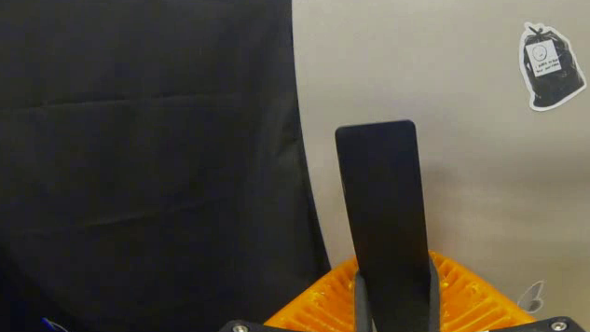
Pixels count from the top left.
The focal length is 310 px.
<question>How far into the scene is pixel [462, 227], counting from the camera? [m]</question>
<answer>0.138</answer>
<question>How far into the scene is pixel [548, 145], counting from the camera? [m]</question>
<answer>0.107</answer>
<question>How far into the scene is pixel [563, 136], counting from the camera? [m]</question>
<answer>0.102</answer>
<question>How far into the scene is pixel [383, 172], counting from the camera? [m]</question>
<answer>0.110</answer>
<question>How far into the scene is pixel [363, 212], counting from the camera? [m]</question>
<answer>0.114</answer>
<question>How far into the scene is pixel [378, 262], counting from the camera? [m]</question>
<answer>0.117</answer>
